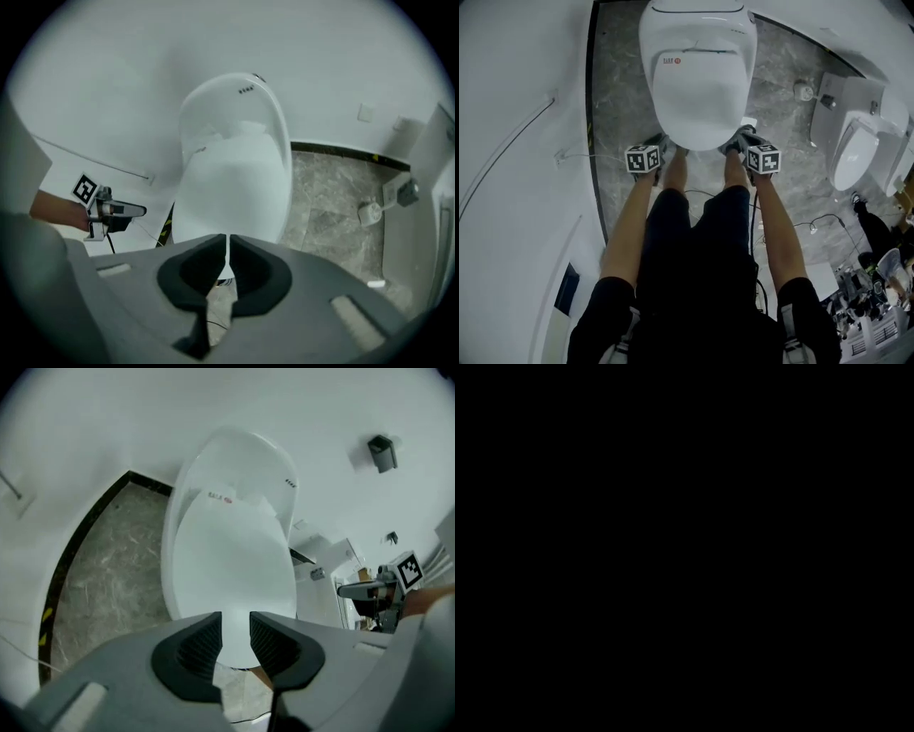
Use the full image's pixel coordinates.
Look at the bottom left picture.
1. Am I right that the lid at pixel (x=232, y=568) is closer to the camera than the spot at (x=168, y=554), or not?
nope
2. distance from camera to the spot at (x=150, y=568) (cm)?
56.9 centimetres
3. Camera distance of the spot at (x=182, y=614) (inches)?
7.2 inches
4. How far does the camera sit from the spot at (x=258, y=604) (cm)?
27.2 centimetres
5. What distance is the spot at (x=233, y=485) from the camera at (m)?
0.364 metres
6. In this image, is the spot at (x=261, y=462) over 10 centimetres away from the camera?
yep
